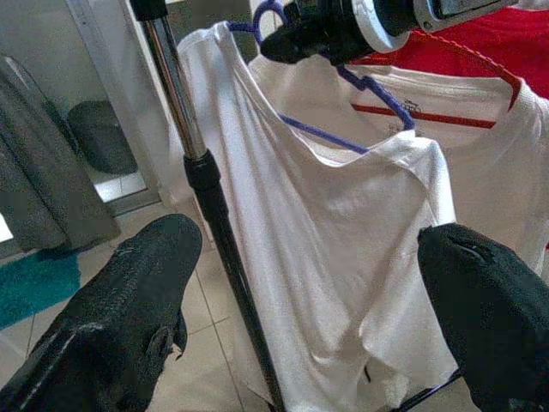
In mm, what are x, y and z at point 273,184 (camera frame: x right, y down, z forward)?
(-8, -23, 404)

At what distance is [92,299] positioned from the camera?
0.205 ft

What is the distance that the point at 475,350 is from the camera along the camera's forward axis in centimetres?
7.3

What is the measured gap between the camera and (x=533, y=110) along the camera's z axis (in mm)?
299

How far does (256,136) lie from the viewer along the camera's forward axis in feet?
1.225

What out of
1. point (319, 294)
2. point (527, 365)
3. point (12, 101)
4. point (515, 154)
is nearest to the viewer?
point (527, 365)

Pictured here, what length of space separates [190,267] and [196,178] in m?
0.247

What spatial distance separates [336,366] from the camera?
0.579 m

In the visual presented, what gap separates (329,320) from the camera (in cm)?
51.4

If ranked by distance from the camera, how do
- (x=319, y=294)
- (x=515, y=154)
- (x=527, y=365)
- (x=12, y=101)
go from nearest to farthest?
(x=527, y=365) → (x=515, y=154) → (x=319, y=294) → (x=12, y=101)

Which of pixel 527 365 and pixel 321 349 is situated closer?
pixel 527 365

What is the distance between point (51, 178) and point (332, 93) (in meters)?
1.038

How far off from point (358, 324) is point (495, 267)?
46.9 centimetres

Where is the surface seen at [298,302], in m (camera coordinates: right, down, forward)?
(0.025, 0.141, 0.502)

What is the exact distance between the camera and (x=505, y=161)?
334 millimetres

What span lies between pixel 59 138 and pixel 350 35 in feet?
3.505

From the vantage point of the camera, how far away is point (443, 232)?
0.089 metres

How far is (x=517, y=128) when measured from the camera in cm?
31.3

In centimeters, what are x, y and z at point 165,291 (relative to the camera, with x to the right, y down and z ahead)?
(-2.5, 1.9, 7.6)

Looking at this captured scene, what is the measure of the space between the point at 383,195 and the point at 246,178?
0.497 ft

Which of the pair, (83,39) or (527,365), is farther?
(83,39)

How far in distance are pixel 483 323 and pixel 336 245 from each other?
0.368m

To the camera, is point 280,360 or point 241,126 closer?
point 241,126
